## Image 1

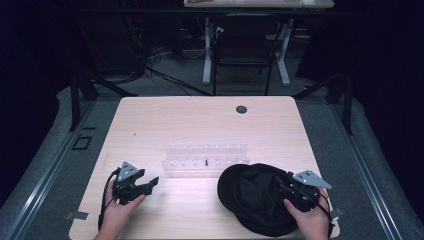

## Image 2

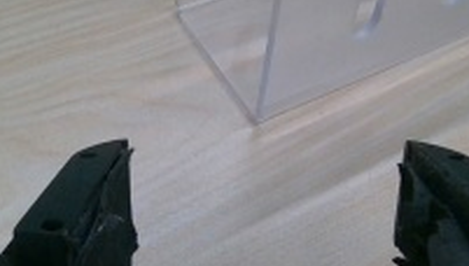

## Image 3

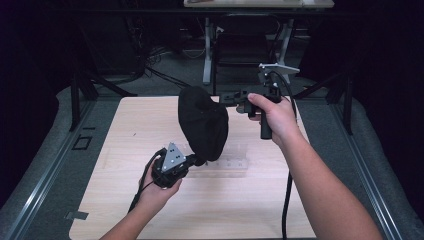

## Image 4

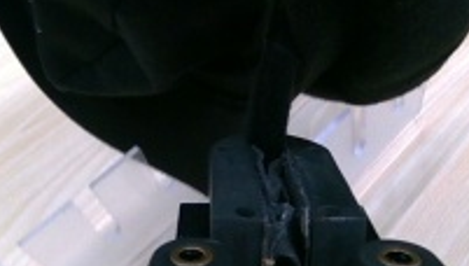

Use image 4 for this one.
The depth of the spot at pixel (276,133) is 116 millimeters.
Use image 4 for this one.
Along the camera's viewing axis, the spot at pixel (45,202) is 312 millimeters out.
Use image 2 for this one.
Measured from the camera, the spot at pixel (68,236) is 69 millimeters away.
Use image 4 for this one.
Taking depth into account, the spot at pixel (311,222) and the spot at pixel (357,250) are 9 millimeters apart.
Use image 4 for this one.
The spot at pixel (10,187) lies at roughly 324 millimeters from the camera.
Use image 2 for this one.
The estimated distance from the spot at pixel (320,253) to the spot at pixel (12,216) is 95 millimeters.
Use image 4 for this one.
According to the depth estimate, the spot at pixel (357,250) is 78 millimeters from the camera.
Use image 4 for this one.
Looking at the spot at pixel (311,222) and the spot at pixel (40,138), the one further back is the spot at pixel (40,138).
